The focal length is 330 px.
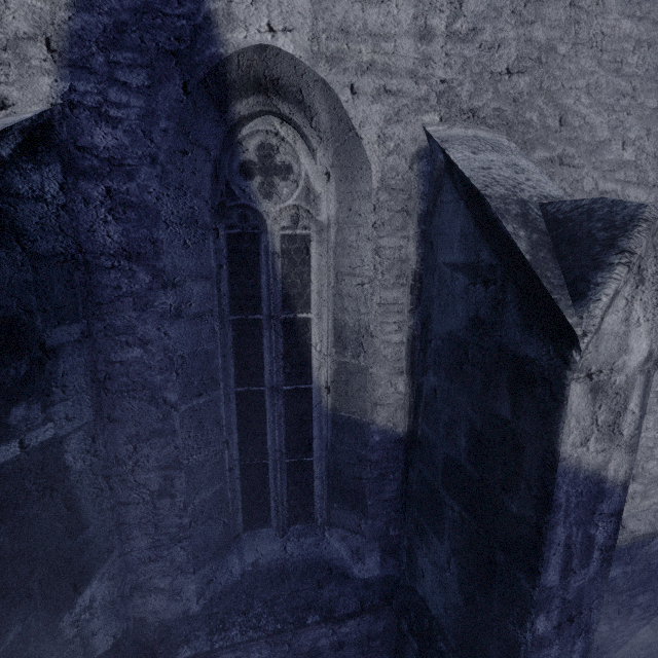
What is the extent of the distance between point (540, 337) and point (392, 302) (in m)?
1.06

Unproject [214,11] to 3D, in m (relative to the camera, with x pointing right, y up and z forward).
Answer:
(-0.64, 1.76, 1.83)

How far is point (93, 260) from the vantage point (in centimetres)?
193

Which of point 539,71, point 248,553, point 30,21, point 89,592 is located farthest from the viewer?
point 248,553

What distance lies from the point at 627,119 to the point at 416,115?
181 centimetres

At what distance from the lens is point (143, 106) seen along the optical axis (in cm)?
184

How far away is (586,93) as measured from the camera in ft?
8.04

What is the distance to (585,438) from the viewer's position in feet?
4.94

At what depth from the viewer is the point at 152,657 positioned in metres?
2.40

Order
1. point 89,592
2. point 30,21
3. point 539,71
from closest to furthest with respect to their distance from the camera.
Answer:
point 30,21 → point 89,592 → point 539,71

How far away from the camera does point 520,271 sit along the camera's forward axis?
5.26ft

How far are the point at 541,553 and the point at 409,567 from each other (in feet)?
5.24

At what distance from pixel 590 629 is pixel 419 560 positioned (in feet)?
3.70

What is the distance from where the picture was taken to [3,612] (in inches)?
63.6

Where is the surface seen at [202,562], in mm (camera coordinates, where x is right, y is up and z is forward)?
(-985, -1815, 2553)

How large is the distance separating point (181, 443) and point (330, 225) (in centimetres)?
187

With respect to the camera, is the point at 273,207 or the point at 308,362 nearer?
the point at 273,207

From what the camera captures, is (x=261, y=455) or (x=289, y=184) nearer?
(x=289, y=184)

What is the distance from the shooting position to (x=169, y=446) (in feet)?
7.41

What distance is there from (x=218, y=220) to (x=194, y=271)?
1.33 feet

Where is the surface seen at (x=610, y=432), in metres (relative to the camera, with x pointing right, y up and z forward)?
(1.32, -0.48, 1.54)

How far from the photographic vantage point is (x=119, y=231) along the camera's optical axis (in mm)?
1935

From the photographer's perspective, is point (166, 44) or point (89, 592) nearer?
point (166, 44)
